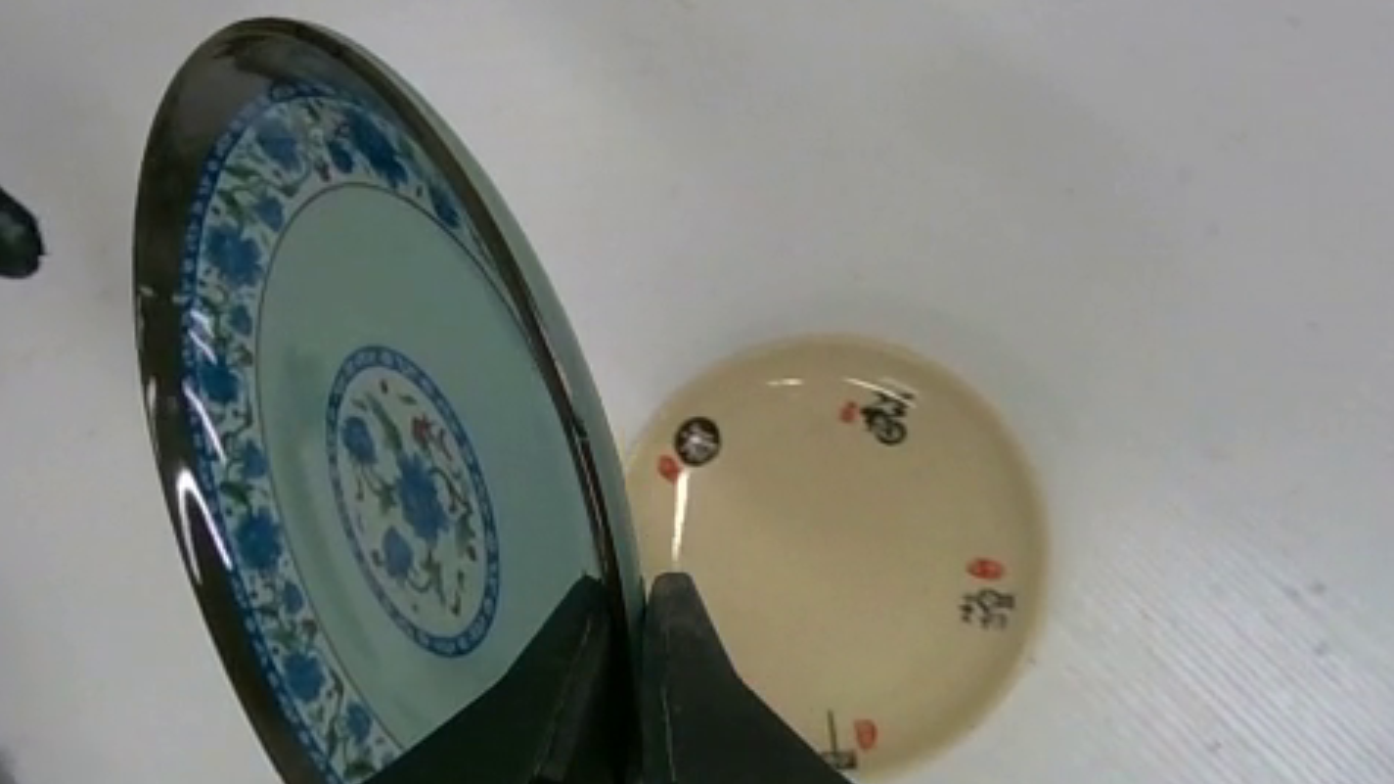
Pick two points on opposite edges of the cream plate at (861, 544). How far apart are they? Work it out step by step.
Physical span: about 15.1 cm
Edge pixels: (707, 370), (1001, 690)
Span in the image = sqrt((1001 - 707)^2 + (690 - 370)^2) = 435 px
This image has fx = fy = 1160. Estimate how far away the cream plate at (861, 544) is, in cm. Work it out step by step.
Distance = focal length * physical span / span in the image = 1160 * 15.1 / 435 = 40.3 cm
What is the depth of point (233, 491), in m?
0.23
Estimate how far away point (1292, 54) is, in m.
0.39
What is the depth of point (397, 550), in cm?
20.4
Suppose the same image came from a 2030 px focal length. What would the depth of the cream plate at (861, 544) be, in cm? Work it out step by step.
Distance = focal length * physical span / span in the image = 2030 * 15.1 / 435 = 70.5 cm
